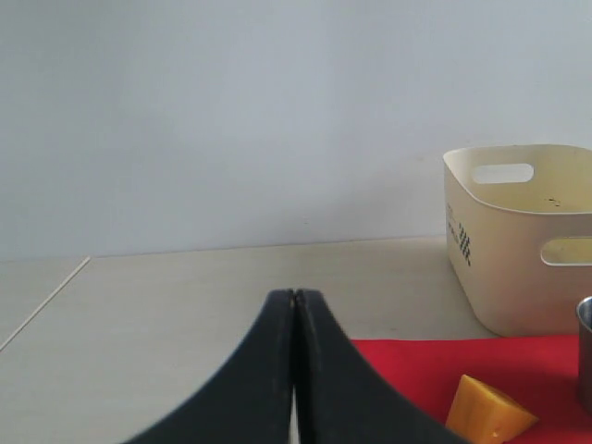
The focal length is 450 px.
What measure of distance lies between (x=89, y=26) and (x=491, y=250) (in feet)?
1.837

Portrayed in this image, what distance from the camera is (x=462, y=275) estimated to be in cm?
53.2

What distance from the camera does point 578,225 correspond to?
0.393m

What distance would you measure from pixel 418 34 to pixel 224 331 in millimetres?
439

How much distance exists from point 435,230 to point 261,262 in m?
0.267

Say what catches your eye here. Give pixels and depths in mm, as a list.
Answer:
- cream bin [523, 235]: 405 mm

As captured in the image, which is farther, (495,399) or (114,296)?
(114,296)

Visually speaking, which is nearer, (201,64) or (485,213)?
(485,213)

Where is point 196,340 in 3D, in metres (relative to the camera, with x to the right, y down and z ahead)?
(-0.107, 0.152, 0.500)

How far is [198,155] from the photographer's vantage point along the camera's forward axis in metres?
0.670

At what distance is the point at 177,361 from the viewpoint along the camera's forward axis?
0.472m

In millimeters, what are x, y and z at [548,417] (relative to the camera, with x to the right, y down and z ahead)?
(198, 168, 358)

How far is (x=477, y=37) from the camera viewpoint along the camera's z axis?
588 millimetres

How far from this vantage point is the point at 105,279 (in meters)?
0.654

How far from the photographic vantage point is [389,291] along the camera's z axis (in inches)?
21.98

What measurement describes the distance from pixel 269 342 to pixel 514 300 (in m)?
0.413

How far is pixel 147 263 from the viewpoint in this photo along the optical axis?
0.695m

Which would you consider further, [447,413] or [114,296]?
[114,296]
